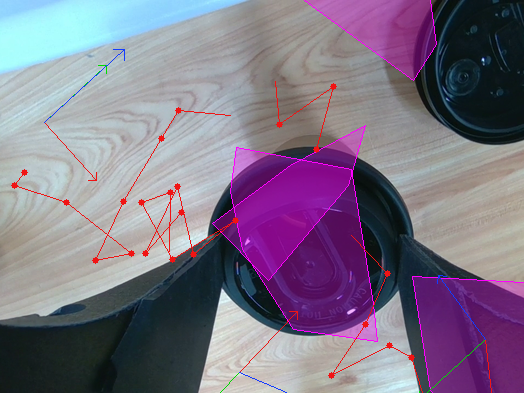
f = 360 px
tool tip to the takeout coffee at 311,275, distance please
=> Distance is 12 mm.
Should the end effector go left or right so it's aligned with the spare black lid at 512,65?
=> Looks like right.
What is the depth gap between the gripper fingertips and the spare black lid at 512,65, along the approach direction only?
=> It's 97 mm.
